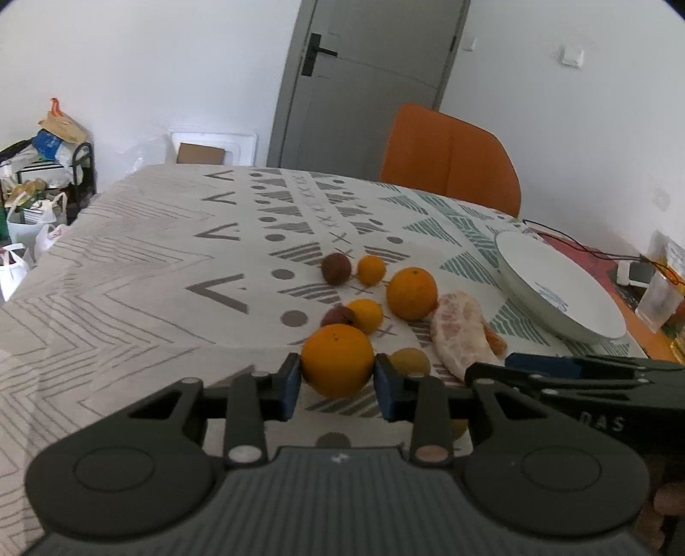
Query: What distance is the orange chair at pixel (450, 158) from the camera at? Tell me briefly.
Result: Close to 79.3 cm.
Query: Tell me the distance from the camera to the surface at (204, 28). Answer in a sentence.
Result: The depth is 102.6 cm.
Query: From where the camera is, is the surface at (194, 209) the more distant one compared to the surface at (196, 390)?
Result: yes
Query: Compare the depth of the surface at (221, 226) and the surface at (602, 268). Which is farther? Tell me briefly.
Result: Looks like the surface at (602, 268).
